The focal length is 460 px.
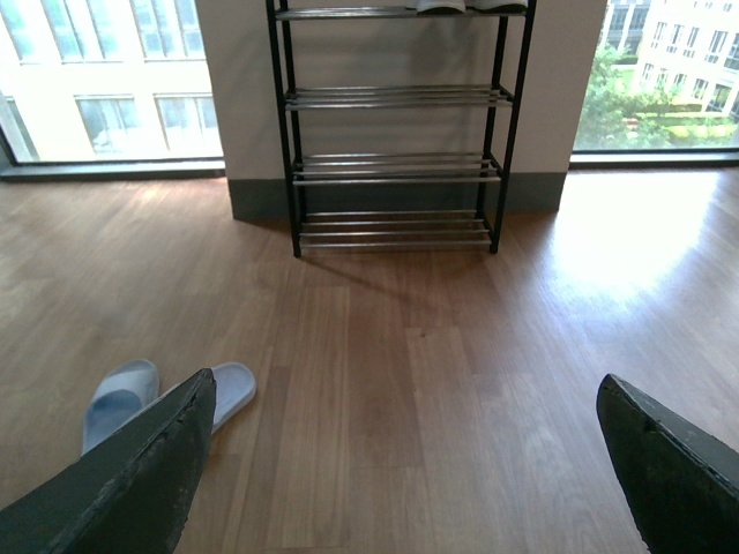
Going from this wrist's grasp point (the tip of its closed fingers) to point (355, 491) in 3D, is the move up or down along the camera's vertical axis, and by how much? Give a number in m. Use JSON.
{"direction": "down", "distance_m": 0.260}

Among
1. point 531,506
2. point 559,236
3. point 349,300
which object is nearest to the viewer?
point 531,506

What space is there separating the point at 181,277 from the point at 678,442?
3.611 feet

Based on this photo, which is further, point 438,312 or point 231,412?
point 438,312

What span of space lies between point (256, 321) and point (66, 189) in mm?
1053

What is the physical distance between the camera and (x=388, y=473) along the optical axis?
25.26 inches

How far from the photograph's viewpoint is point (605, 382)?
9.8 centimetres

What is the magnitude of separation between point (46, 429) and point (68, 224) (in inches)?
31.19

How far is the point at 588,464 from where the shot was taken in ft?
2.13

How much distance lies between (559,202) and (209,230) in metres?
1.02

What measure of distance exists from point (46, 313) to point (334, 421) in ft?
2.20

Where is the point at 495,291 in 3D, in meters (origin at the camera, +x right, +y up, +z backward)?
(0.280, -0.020, -1.024)

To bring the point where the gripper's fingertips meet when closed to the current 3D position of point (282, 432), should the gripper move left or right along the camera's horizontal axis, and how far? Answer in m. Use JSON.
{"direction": "left", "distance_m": 0.141}

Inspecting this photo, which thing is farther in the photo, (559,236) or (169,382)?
(559,236)

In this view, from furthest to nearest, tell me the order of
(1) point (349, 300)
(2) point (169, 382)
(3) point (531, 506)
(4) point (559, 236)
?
(4) point (559, 236)
(1) point (349, 300)
(2) point (169, 382)
(3) point (531, 506)

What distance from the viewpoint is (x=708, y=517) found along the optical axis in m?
0.07

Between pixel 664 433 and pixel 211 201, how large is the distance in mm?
1498

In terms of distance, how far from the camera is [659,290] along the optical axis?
1.03 meters

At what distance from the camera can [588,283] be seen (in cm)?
105.4

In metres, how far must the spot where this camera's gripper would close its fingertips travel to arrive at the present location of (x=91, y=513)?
0.06

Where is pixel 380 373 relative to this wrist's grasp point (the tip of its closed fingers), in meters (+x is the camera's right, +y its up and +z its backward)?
(0.011, -0.136, -0.702)

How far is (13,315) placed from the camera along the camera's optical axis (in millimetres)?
932

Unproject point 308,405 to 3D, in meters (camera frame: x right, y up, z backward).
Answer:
(-0.099, -0.199, -0.743)

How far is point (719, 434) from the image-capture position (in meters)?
0.69

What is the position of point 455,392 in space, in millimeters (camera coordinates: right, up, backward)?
(142, -184, -764)

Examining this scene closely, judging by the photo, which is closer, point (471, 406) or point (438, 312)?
point (471, 406)

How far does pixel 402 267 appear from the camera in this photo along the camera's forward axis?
1111mm
